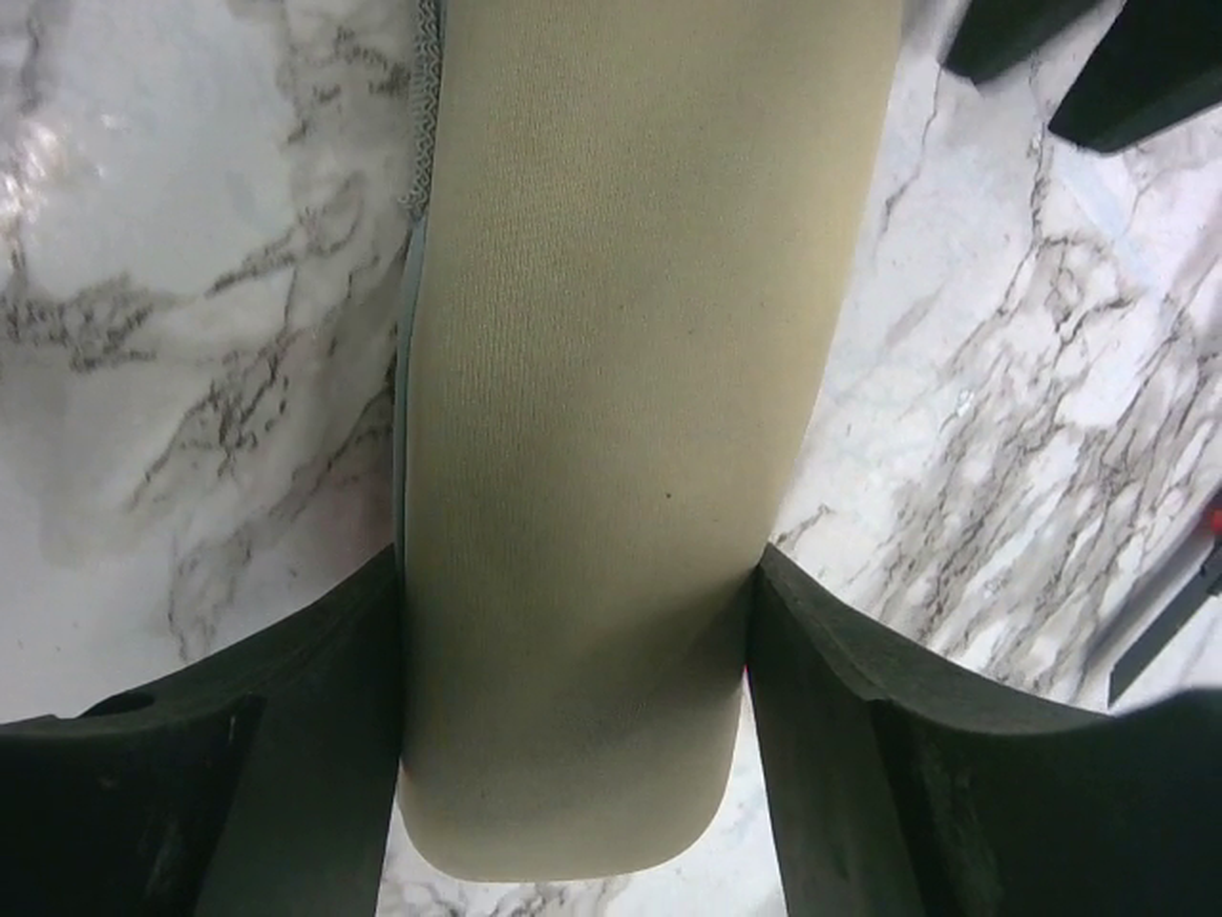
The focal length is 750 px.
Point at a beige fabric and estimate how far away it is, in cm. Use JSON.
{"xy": [592, 440], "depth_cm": 11.3}
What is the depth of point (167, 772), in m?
0.060
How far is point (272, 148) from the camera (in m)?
0.129
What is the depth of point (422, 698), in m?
0.124
